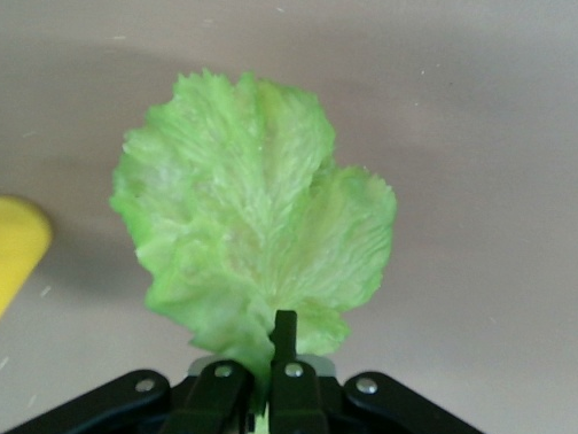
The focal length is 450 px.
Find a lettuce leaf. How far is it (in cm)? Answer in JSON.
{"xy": [235, 202], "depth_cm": 13.8}
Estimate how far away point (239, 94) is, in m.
0.15
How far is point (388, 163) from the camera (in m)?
0.27
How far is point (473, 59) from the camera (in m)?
0.24
